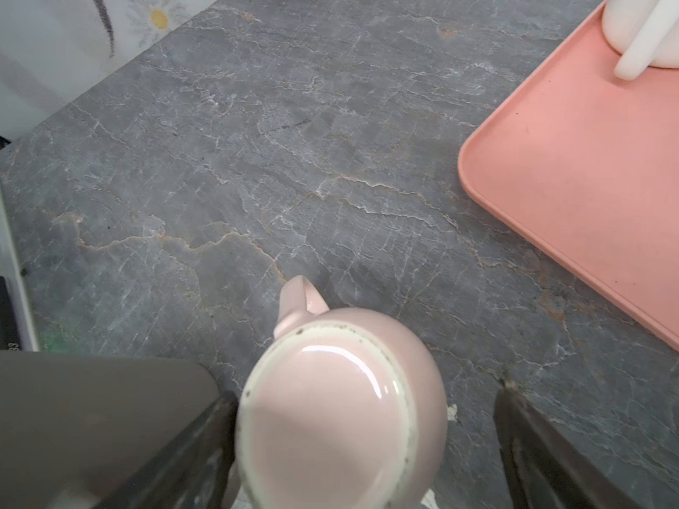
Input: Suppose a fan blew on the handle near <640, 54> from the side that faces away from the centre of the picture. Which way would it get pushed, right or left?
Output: Left
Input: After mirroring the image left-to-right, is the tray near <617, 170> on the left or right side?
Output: Left
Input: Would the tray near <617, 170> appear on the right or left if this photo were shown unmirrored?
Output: Right
